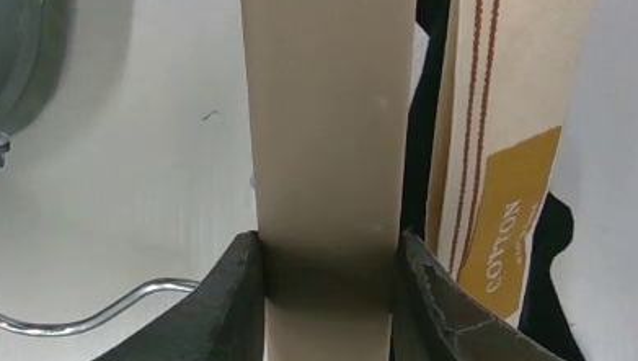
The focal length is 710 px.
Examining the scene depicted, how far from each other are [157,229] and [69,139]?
0.225 ft

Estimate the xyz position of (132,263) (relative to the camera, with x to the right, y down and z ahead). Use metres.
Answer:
(-0.096, 0.043, 0.367)

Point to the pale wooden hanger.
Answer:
[327, 18]

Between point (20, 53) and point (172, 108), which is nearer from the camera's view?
point (20, 53)

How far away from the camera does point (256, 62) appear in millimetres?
114

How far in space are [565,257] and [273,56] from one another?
274mm

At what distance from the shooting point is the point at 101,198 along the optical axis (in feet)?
1.222

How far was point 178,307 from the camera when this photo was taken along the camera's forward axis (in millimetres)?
102

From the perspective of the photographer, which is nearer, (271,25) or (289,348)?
(271,25)

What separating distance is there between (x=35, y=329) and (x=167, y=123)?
12.6cm

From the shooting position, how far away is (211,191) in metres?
0.368

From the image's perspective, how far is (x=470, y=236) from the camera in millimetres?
156

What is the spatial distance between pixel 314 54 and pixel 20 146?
1.019 feet

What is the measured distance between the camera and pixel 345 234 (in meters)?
0.133

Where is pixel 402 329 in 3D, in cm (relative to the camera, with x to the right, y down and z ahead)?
(1.4, 2.4, 11.5)

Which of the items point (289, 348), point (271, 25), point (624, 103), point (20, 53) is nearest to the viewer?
point (271, 25)

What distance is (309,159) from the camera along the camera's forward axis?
0.124 metres

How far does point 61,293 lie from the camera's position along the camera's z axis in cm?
36.9
